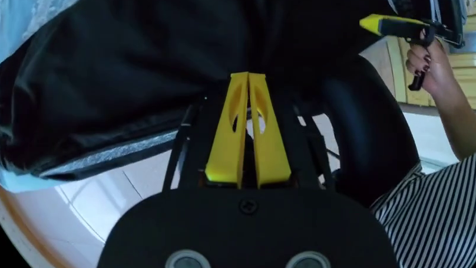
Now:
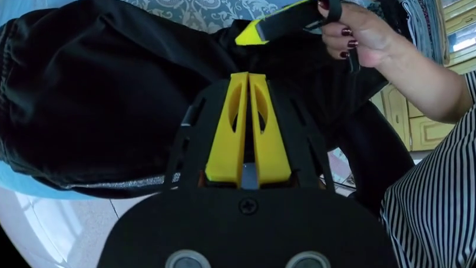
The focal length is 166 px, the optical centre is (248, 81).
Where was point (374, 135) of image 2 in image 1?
[363, 105]
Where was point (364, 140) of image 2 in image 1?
[350, 110]
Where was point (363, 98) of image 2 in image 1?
[349, 53]
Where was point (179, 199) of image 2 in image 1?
on the gripper
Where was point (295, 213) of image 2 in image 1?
on the gripper
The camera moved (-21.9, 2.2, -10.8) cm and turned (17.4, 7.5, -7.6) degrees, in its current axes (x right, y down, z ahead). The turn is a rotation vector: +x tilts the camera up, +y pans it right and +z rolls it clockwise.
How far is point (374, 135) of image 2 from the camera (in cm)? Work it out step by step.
In image 1: (363, 105)
Lens distortion: too large to triangulate
Estimated depth ~ 48.7 cm
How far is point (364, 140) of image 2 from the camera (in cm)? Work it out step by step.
In image 1: (350, 110)
Lens distortion: too large to triangulate
Estimated depth ~ 50.3 cm
